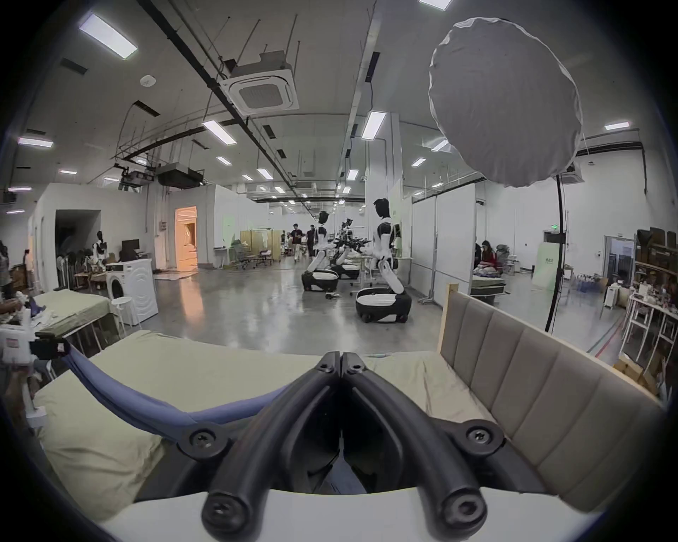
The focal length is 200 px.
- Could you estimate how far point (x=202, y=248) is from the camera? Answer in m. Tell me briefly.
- Around 6.33 metres.
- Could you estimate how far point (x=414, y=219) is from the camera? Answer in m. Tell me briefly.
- Around 3.84 metres.
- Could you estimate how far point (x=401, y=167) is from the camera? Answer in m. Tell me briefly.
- Around 5.57 metres.
